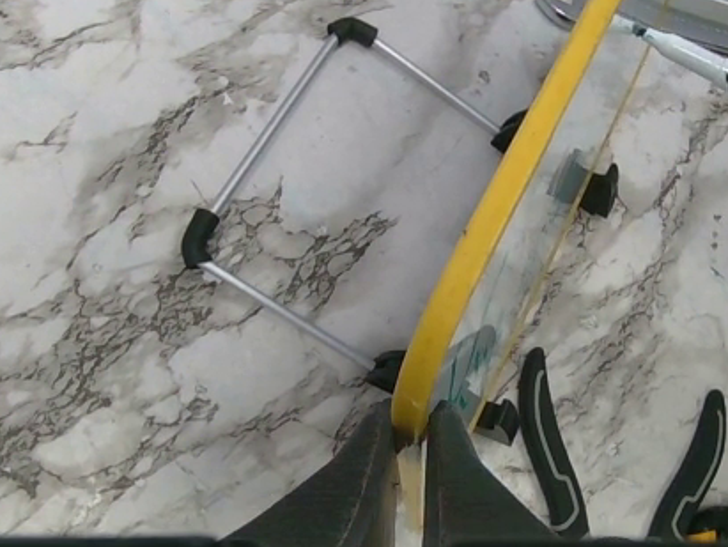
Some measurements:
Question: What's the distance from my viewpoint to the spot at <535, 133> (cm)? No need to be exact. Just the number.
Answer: 12

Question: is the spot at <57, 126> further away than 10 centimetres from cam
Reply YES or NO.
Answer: YES

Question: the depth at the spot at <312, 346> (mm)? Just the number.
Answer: 316

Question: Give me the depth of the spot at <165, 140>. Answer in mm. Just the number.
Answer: 324

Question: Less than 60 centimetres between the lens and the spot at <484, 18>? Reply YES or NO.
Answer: YES

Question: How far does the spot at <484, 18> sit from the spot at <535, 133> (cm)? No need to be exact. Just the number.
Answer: 30

